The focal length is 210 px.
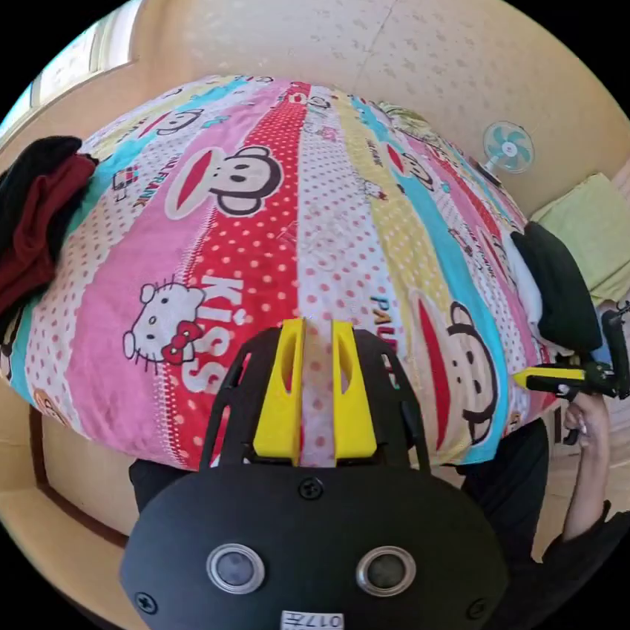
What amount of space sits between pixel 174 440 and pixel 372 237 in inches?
13.04

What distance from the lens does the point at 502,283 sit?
1.243ft

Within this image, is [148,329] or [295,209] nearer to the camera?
[148,329]

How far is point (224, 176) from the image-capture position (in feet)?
0.906

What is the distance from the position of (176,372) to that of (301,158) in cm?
40.5

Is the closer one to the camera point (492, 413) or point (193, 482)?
point (193, 482)

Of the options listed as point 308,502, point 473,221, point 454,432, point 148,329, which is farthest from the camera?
point 473,221

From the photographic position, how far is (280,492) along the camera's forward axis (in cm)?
4.3

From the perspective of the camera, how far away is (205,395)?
14.1cm

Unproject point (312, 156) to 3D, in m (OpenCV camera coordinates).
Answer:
(-0.008, -0.314, 0.350)

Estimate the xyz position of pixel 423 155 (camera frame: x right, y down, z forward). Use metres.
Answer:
(0.420, -0.638, 0.622)

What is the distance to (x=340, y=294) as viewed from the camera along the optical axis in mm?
222

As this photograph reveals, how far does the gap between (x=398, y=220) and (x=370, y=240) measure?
10.1 cm

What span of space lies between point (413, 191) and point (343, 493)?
0.554m

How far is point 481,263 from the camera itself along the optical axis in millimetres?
383

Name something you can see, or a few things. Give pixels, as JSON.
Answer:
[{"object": "pale yellow textured wall", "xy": [407, 30]}]

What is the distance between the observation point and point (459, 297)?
294 mm

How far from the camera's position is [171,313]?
16.2 cm
